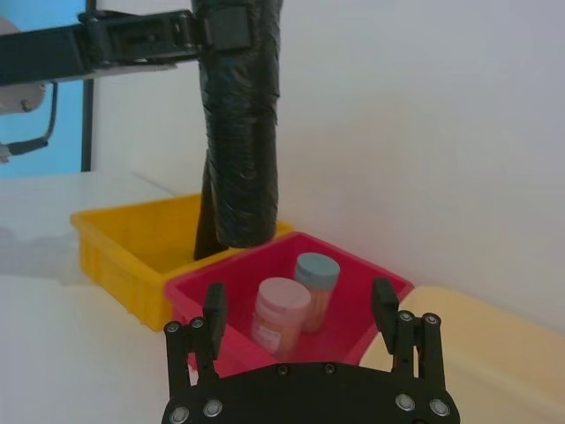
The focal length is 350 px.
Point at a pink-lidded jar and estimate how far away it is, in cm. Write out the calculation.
Pixel: (283, 299)
Opposite edges: (255, 309), (301, 325)
Size in pixels = sqrt((301 - 255)^2 + (325 - 309)^2) = 49 px
Physical size: about 4.4 cm
Distance from the camera = focal length * physical size / size in pixels = 350 * 4.4 / 49 = 31.4 cm
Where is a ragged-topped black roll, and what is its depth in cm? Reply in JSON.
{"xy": [238, 79], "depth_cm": 18.6}
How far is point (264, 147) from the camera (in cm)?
20.4
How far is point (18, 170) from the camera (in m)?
1.171
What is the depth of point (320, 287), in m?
0.379
